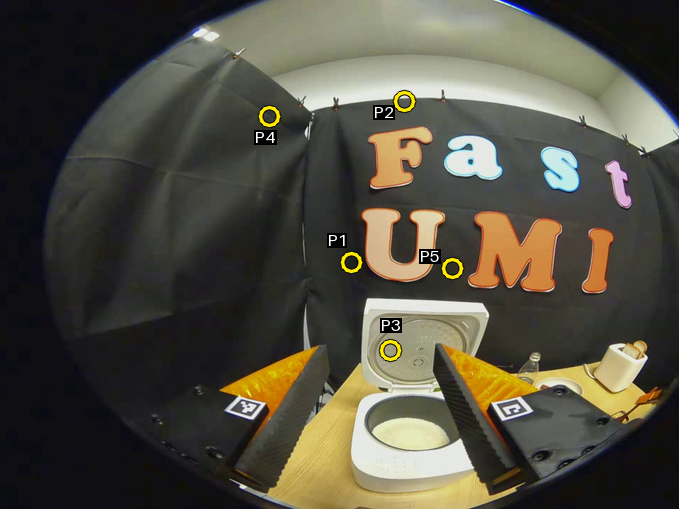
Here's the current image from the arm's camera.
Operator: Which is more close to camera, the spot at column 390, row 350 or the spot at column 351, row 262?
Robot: the spot at column 390, row 350
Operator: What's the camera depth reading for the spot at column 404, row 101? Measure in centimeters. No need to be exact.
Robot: 84 cm
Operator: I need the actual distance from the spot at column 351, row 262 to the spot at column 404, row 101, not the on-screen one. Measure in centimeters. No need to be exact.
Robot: 94 cm
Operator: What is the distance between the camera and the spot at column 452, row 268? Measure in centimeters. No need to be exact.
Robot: 76 cm
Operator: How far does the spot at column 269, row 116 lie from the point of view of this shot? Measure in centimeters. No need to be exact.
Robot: 74 cm
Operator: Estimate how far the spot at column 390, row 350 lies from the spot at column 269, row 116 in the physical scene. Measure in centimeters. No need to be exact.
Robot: 100 cm
